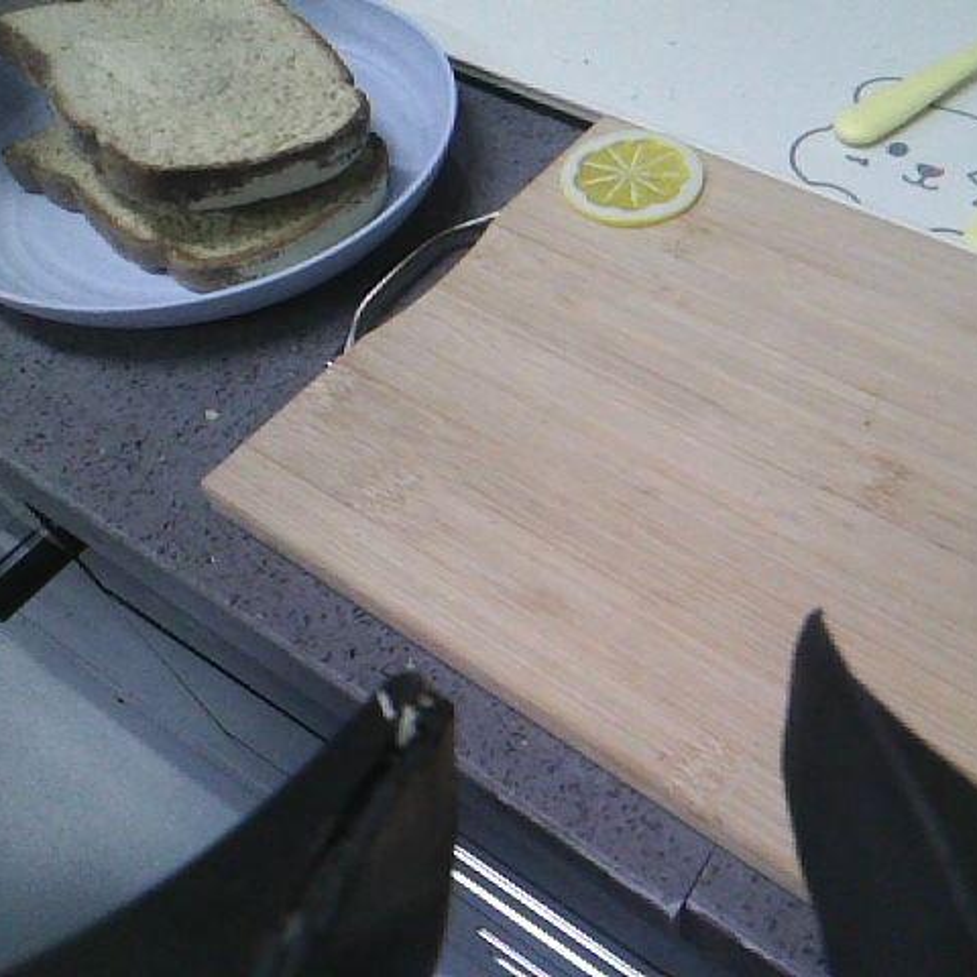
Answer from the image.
Does the wooden cutting board at (x=627, y=448) appear to the left or to the right of the bread at (x=202, y=102) in the frame? Right
Looking through the camera, how would the yellow lemon at (x=631, y=178) have to move, left/right, up/down and forward/back, to end up at the bread at (x=202, y=102)? No need to be exact. Left: 16 centimetres; up: 2 centimetres; back: 2 centimetres
Image-space vertical direction of the wooden cutting board at (x=627, y=448) relative to the bread at (x=202, y=102): up or down? Down
